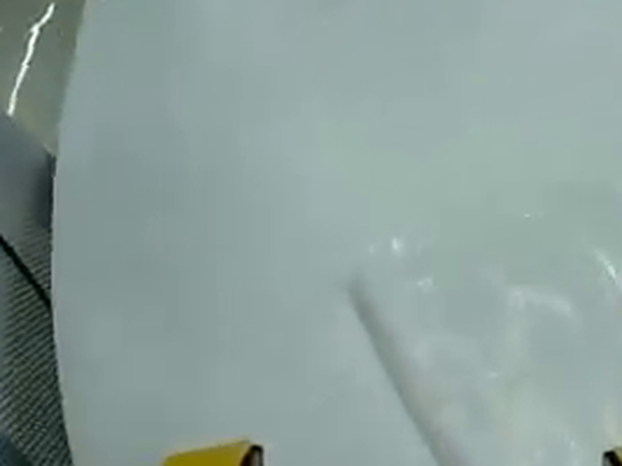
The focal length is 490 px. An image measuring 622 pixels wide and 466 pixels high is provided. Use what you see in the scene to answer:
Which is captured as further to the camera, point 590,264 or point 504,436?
point 590,264

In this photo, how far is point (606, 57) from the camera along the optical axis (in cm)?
41.0

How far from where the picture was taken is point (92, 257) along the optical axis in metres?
0.254

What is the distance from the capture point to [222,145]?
311mm

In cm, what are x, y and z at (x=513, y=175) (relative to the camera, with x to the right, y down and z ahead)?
(12.7, -3.6, 29.1)

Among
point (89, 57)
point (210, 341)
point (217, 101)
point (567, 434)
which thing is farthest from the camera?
point (89, 57)

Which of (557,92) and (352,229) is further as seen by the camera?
(557,92)

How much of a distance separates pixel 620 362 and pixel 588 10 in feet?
1.592

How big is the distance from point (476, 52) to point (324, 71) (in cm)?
14.1

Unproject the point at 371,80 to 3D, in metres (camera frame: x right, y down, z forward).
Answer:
(0.043, -0.116, 0.360)

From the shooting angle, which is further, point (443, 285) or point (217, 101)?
point (217, 101)

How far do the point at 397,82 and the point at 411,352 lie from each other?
223mm

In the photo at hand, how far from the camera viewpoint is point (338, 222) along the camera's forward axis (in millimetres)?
267

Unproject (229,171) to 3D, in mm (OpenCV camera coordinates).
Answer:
(-50, -36, 295)

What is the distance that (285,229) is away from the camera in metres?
0.265

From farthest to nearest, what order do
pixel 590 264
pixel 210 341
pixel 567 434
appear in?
pixel 590 264 > pixel 210 341 > pixel 567 434

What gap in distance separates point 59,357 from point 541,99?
37.4 cm

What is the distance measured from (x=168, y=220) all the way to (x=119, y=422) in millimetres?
116

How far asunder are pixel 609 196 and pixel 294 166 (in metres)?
0.204

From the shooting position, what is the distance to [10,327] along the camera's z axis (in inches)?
8.97

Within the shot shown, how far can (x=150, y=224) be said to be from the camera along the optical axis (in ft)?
0.882

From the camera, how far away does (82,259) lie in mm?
253

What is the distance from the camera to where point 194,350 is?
0.219 m
